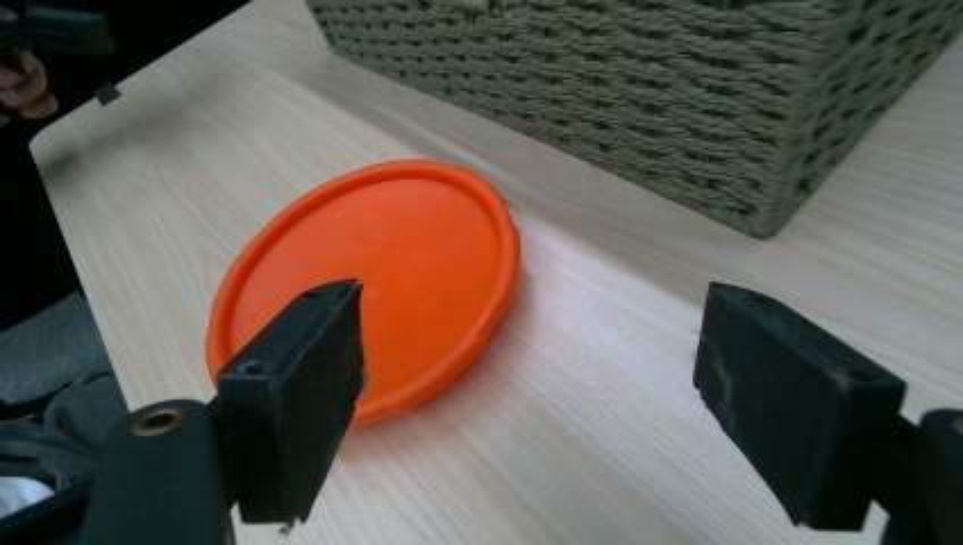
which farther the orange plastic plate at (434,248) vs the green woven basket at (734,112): the orange plastic plate
